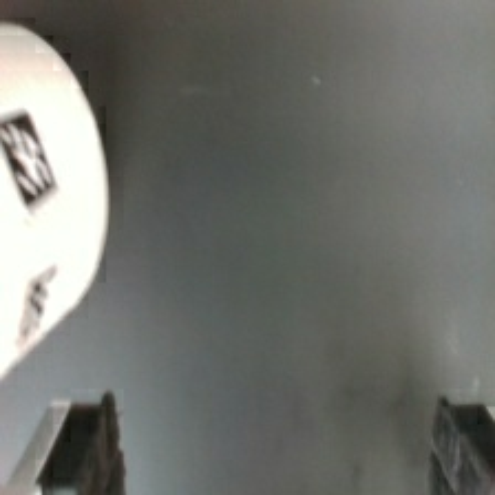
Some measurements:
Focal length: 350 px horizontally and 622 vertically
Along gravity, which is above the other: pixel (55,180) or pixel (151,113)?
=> pixel (55,180)
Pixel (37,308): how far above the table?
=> 5.4 cm
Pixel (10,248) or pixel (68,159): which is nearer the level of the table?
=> pixel (68,159)
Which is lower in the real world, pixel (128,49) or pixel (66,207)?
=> pixel (128,49)
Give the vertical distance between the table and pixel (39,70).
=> 2.2 cm
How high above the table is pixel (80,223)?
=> 2.6 cm
